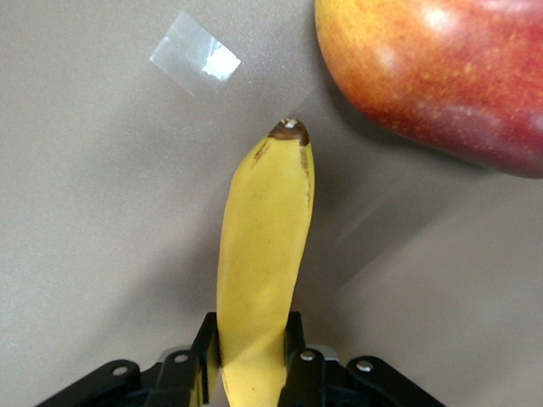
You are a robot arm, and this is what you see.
What's the depth to the banana near (259, 289) in m?

About 0.131 metres

What's the camera depth reading for the surface at (359, 253) in m?

About 0.167 metres

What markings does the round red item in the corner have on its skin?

Small pale yellowish speckles

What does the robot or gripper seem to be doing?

It seems to be grasping a banana to pick it up or put it down.

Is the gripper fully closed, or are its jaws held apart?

Jaws held apart, around an object

